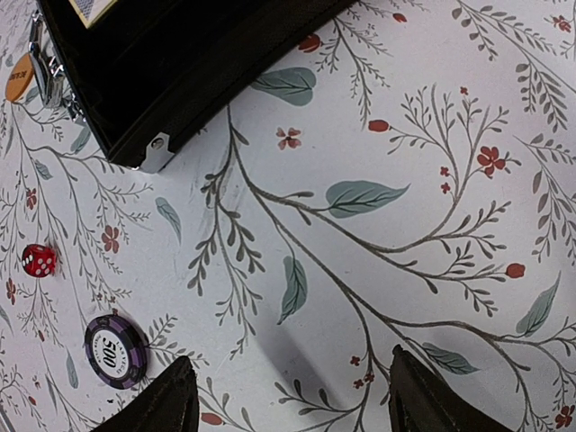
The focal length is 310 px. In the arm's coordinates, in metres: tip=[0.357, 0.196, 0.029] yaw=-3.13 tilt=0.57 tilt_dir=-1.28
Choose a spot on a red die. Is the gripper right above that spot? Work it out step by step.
Red die: pixel (39, 258)
Where the gripper would land: (303, 349)
Error right in the image ~ -0.150 m
Error up in the image ~ 0.035 m
Image right, in the arm's axes = (cos(yaw), sin(yaw)) = (cos(-3.13), sin(-3.13)) = (-1.000, -0.012)
Image up, in the arm's axes = (-sin(yaw), cos(yaw)) = (0.012, -1.000)
Move = error right * image right + error up * image up = -0.150 * (-1.000, -0.012) + 0.035 * (0.012, -1.000) = (0.150, -0.033) m
Target = tip + move = (0.357, 0.196) + (0.150, -0.033) = (0.507, 0.163) m
Length of the move = sqrt(0.150**2 + (-0.033)**2) = 0.154 m
Lined up (within 0.02 m)? 0.154 >= 0.02, so no
